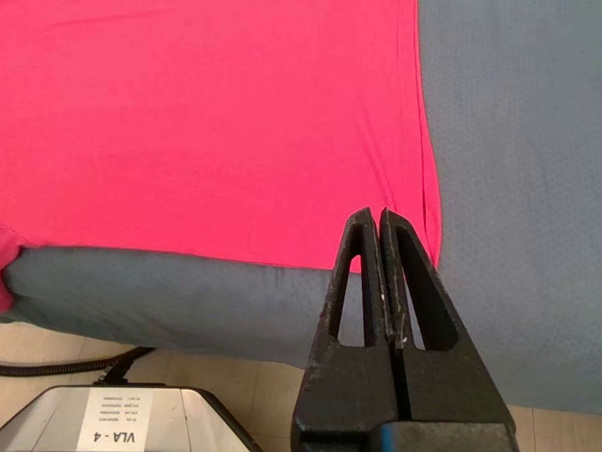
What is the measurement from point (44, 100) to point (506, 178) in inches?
20.34

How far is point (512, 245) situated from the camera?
0.407 metres

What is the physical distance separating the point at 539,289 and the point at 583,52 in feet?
1.059

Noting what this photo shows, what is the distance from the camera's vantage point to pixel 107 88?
478mm

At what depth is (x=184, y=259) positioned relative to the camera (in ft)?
1.398

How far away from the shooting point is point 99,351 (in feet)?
3.706

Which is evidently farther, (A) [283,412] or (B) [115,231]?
(A) [283,412]

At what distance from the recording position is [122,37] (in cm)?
50.7

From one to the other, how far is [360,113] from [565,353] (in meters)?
0.347

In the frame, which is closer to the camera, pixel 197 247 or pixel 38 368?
pixel 197 247

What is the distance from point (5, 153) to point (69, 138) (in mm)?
62

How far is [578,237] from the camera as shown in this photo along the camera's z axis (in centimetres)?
40.4

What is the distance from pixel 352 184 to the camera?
43.3 centimetres

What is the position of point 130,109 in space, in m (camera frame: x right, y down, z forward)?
(-0.188, -0.129, 0.468)

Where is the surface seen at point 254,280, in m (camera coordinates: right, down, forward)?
(-0.048, 0.057, 0.430)

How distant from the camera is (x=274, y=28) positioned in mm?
516

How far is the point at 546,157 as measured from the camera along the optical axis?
0.436 metres

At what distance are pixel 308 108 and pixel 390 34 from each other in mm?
160

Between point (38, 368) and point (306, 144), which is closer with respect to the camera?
point (306, 144)

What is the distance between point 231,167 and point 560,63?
42.8 cm

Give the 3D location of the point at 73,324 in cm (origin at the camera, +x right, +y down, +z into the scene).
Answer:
(-28.0, 12.2, 52.8)
